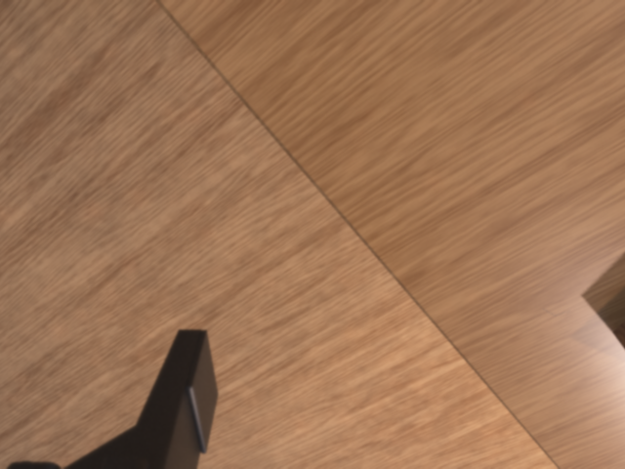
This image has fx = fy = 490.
- How much distance separates the camera from the spot at [147, 183]? (in cm) Leave out the unit.
= 101.2
- Which is at a greater distance from the camera, the spot at [296, 31] or the spot at [251, 380]?
= spot at [251, 380]
- Give me the range from the camera to the spot at [170, 2]. (in cm) Leave out the unit.
= 16.6
- For the log: distance between the spot at [170, 2] and the spot at [312, 70]? (in cm) Leave out the unit.
= 5.3
- the spot at [312, 70] vs the spot at [364, 336], which is further away
= spot at [364, 336]
- Depth to the spot at [379, 302], please. (in cm) Leave out the unit.
= 117.5
- How far would I have to move to get from the spot at [364, 336] to the spot at [296, 31] in a straight line? (in cm) Leave out the unit.
= 112.3
